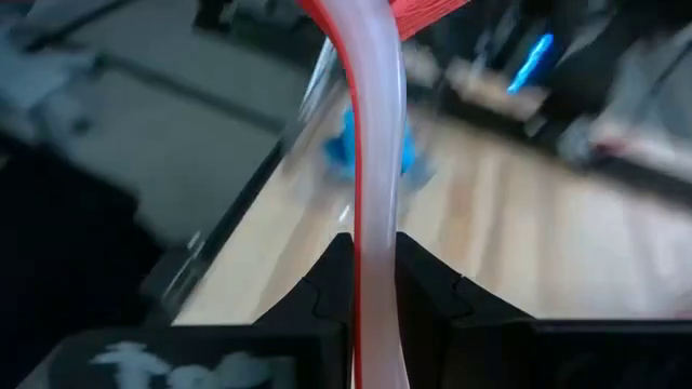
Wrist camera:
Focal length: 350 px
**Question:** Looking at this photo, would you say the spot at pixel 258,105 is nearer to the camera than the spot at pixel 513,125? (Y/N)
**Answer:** N

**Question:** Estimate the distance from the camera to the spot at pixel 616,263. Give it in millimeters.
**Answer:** About 474 millimetres

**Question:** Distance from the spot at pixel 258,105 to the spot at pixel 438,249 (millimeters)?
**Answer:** About 1523 millimetres

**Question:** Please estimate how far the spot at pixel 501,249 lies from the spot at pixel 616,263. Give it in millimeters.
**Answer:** About 170 millimetres

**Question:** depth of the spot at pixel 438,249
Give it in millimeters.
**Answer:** About 440 millimetres

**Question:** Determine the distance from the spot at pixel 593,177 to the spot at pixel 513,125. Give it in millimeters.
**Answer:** About 153 millimetres

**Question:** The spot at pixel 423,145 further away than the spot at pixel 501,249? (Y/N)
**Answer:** Y

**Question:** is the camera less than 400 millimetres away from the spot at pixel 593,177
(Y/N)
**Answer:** N

